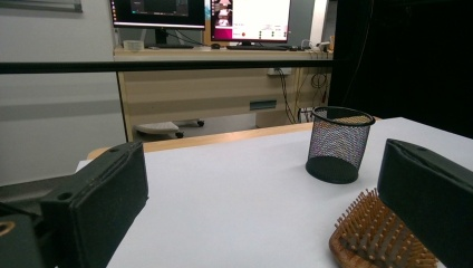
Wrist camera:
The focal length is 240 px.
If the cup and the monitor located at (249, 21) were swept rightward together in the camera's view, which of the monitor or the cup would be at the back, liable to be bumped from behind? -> the monitor
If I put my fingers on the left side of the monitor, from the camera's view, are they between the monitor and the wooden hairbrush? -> no
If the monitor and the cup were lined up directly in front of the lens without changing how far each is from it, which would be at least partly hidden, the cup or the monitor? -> the monitor
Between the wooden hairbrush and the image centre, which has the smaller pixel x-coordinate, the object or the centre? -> the centre
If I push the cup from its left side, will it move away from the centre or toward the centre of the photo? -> away from the centre
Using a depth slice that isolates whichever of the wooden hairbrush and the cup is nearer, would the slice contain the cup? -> no
